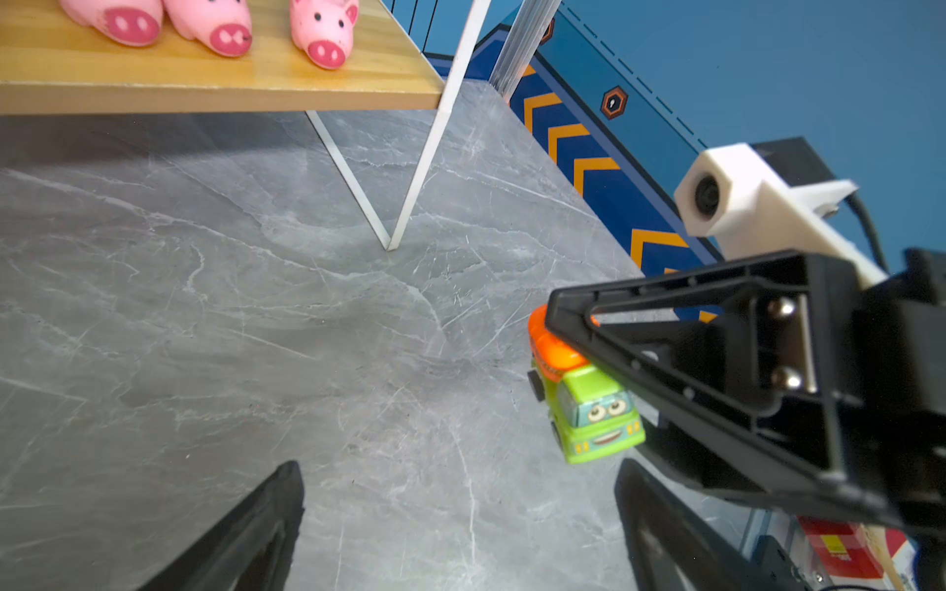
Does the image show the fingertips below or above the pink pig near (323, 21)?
below
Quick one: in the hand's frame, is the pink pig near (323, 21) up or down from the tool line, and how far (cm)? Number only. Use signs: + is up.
12.5
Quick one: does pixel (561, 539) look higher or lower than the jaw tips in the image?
lower
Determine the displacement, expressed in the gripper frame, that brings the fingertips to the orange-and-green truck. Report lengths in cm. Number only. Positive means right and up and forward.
[4.4, 0.3, 2.0]
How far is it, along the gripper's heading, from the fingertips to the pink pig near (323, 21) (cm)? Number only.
13.8
